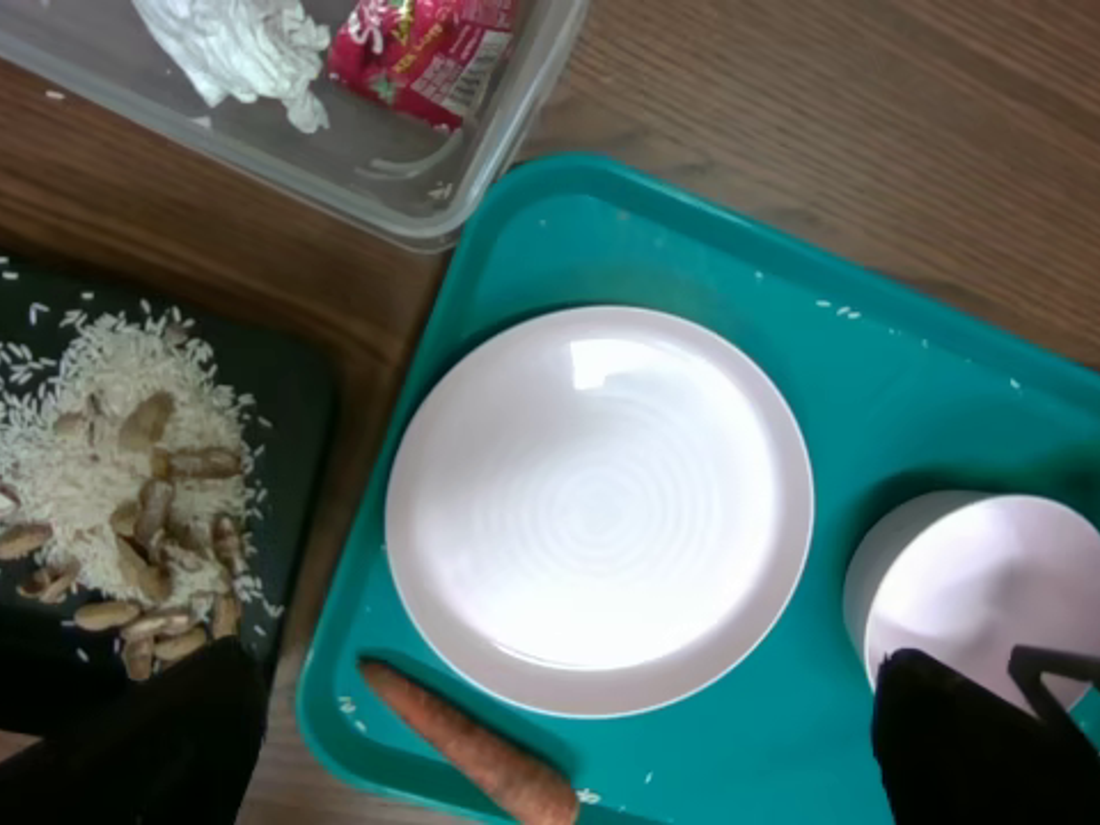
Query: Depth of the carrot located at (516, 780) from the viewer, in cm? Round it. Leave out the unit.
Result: 34
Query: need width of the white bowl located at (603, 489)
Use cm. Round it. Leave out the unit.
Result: 19
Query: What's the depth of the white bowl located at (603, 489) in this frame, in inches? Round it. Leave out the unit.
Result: 13
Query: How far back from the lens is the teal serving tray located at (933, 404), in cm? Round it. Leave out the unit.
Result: 35
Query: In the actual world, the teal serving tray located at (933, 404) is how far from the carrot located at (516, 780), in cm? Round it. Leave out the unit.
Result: 26
